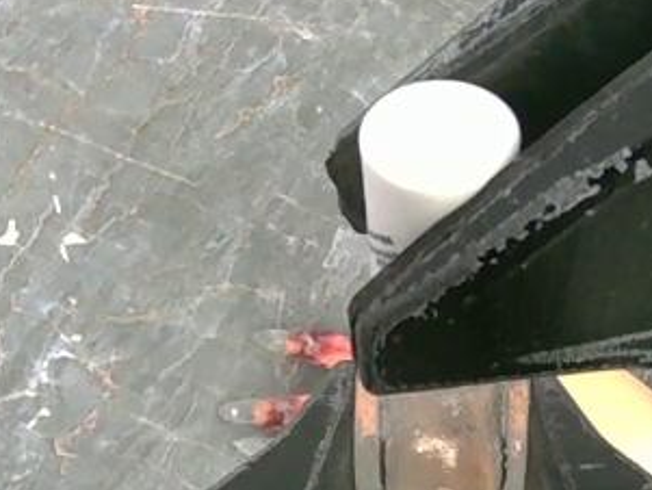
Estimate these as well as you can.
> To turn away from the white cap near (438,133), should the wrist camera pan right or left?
Left
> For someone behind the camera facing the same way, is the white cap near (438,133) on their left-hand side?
No
